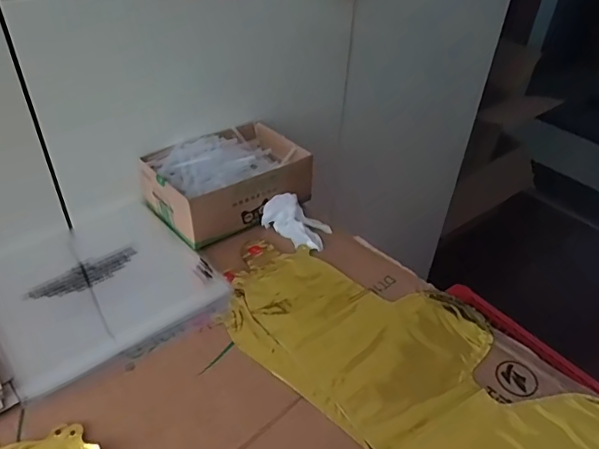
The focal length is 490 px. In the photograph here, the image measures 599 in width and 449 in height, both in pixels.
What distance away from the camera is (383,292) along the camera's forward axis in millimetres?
537

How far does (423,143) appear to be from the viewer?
49.90 inches

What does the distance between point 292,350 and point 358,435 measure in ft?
0.34

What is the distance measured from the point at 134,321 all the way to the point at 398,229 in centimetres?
92.7

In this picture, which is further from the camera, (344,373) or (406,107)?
(406,107)

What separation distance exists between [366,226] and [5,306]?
1033 mm

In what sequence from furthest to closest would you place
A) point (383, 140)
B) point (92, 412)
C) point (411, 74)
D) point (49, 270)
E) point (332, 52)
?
point (383, 140) > point (411, 74) > point (332, 52) > point (49, 270) > point (92, 412)

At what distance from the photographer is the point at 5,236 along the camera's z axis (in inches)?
25.66

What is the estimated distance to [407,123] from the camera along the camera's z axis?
1258 mm

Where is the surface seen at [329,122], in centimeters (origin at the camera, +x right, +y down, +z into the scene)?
(5.3, -17.9, 85.6)

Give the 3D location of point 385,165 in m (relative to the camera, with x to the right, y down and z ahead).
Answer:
(0.241, -0.164, 1.362)

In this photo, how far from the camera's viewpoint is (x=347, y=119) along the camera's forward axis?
1.33 meters

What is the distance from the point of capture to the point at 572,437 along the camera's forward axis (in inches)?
16.74

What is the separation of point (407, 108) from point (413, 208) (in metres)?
0.30

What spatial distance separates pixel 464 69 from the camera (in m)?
1.09

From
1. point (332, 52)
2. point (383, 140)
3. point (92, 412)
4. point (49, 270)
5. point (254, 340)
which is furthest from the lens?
point (383, 140)

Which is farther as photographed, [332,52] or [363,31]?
[363,31]

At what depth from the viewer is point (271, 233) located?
1.977 feet

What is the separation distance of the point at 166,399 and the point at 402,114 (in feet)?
3.31

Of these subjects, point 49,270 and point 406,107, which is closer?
point 49,270

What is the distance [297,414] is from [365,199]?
3.496 feet

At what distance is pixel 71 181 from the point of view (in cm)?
69.1

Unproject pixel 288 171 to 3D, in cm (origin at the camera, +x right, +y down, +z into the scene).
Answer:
(-1.3, -6.5, 60.5)
